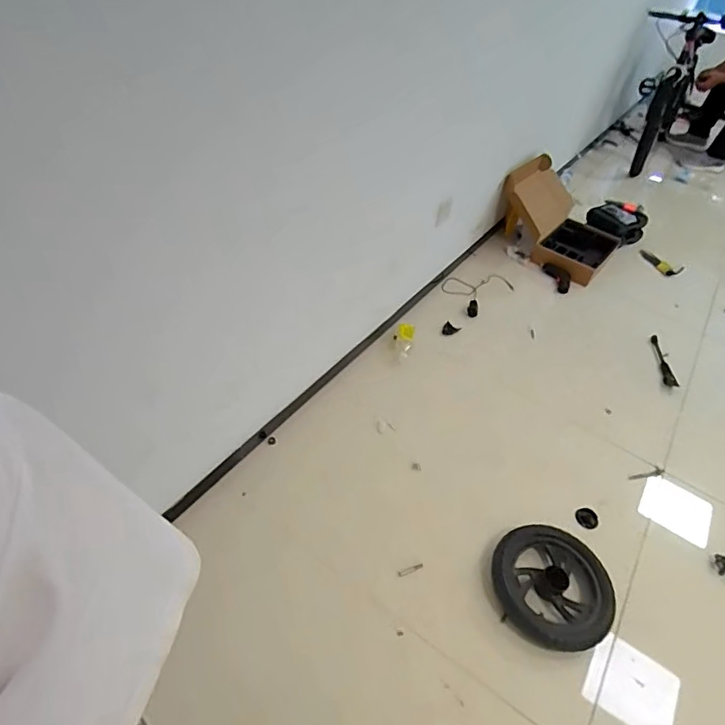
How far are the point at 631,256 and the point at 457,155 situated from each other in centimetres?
127.8

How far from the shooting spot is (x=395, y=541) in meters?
1.19

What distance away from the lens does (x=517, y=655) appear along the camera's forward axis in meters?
1.04

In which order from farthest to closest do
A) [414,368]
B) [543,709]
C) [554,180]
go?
[554,180] > [414,368] > [543,709]

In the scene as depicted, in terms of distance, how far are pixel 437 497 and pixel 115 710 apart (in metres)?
1.08

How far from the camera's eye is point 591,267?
208.1cm

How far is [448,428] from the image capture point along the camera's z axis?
1444 millimetres

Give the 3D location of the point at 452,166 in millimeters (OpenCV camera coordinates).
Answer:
(268, -585, 1511)

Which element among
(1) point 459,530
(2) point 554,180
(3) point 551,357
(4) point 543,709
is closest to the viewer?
(4) point 543,709

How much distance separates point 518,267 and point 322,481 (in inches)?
53.28

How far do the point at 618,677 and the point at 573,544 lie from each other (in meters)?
0.26

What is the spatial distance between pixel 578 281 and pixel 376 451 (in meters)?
1.23

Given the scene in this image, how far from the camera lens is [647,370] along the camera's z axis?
174.2 cm

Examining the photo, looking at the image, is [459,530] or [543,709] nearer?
[543,709]

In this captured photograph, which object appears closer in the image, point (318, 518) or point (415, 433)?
point (318, 518)

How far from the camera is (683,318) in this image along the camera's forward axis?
1.96 meters

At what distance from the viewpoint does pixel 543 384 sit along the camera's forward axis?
1645mm

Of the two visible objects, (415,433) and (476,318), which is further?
(476,318)

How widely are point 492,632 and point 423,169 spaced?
3.932 feet

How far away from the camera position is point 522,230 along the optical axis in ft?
7.59

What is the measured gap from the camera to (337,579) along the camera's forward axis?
44.79 inches

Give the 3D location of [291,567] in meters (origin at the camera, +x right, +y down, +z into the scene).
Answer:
(-0.161, 0.467, 1.150)

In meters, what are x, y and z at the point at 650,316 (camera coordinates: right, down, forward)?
(1.124, -0.177, 1.971)
